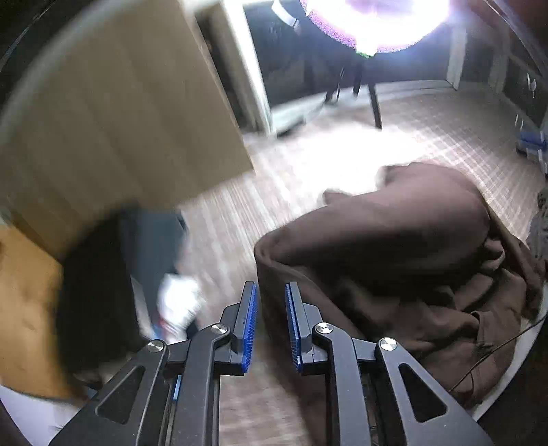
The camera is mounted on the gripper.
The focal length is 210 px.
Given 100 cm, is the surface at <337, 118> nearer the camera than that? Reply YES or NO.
YES.

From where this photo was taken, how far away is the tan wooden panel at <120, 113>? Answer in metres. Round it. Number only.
0.23

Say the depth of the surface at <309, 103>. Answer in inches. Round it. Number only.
19

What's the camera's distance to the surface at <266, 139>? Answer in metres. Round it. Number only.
0.45

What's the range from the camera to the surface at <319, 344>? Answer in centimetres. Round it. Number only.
7

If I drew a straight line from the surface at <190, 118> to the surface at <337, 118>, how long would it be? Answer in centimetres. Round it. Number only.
44

